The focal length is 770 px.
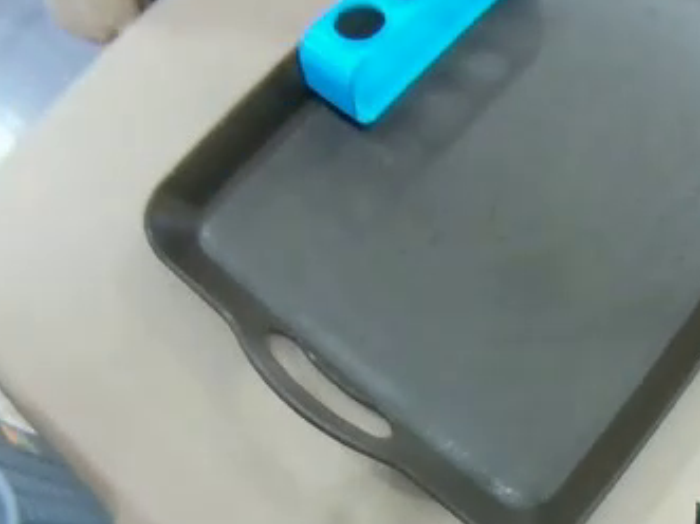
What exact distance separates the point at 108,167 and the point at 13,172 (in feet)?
0.236

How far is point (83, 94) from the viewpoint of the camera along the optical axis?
0.488m

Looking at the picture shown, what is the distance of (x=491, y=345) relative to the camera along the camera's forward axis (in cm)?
39.7

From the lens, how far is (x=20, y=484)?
304mm

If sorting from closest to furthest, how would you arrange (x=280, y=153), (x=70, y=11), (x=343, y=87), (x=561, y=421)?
(x=561, y=421), (x=343, y=87), (x=280, y=153), (x=70, y=11)

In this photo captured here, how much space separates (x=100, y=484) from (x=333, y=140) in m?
0.237

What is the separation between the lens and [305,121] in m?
0.454

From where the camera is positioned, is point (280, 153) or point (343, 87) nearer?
point (343, 87)

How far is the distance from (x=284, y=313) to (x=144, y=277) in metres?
0.089

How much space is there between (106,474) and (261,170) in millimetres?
195

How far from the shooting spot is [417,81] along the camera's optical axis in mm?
454

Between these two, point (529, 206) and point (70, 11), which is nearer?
point (529, 206)

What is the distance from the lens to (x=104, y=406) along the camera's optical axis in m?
0.413

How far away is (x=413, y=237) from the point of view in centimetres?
42.1

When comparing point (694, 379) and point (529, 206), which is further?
point (529, 206)

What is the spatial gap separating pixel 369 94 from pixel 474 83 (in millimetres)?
71

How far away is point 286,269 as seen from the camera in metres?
0.424

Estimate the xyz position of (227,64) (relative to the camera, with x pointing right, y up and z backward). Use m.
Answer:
(-0.080, 0.128, -0.481)

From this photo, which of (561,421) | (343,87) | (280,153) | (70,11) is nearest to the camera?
(561,421)

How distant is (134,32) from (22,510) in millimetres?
337

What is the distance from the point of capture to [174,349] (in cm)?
42.0

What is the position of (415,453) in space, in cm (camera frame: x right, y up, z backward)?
(3.2, -9.4, -37.0)

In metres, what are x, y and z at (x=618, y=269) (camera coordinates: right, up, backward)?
(0.146, -0.003, -0.402)
